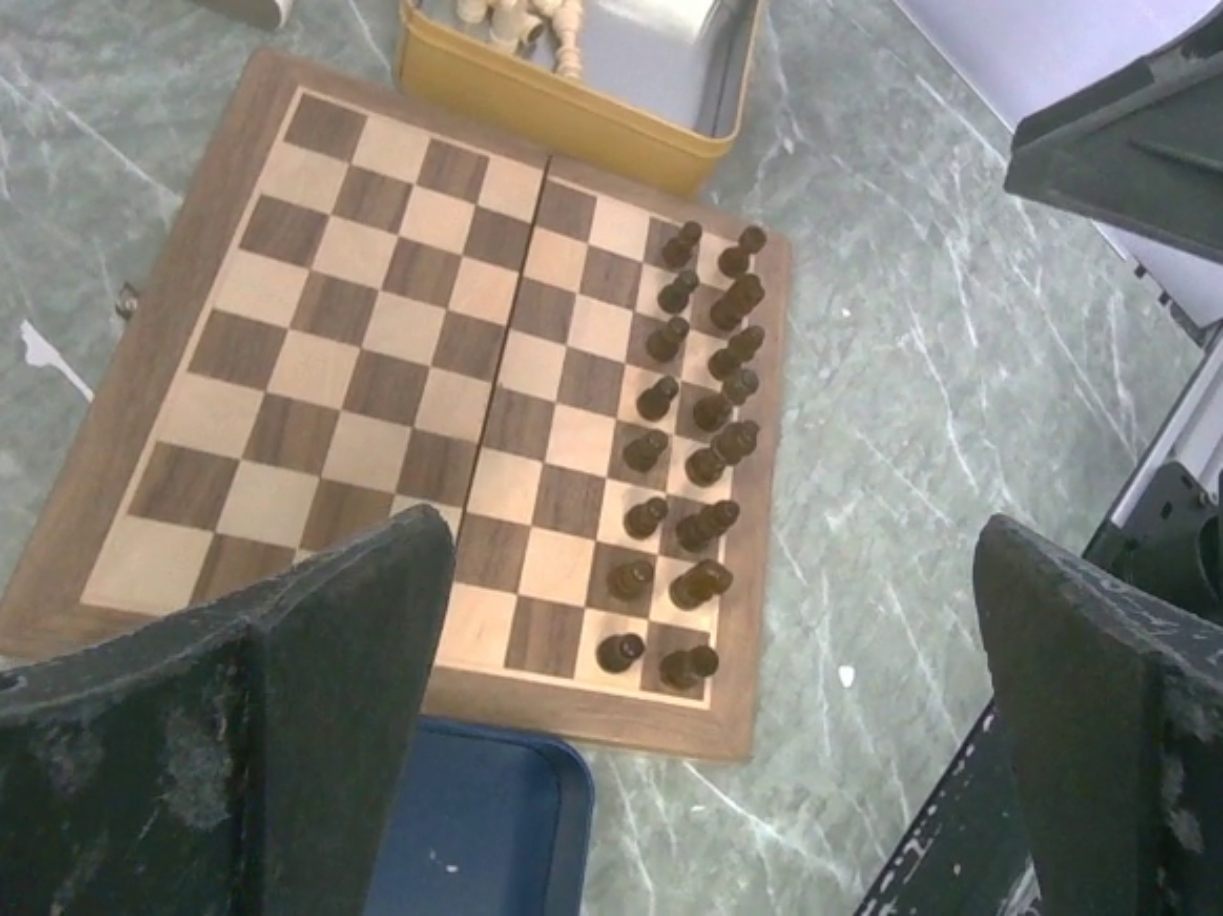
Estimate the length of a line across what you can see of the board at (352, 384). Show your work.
True size ≈ 28.9 cm
Edge pixels: (119, 349), (776, 448)
Size in pixels = √((776 − 119)² + (448 − 349)²) = 664 px
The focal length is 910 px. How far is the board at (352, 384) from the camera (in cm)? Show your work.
Distance from the camera = focal length × true size ÷ size in pixels = 910 × 28.9 ÷ 664 = 39.6 cm
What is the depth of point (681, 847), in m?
0.398
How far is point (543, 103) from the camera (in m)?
0.472
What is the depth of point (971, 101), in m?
0.700
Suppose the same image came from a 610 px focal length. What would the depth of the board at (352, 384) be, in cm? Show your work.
Distance from the camera = focal length × true size ÷ size in pixels = 610 × 28.9 ÷ 664 = 26.5 cm
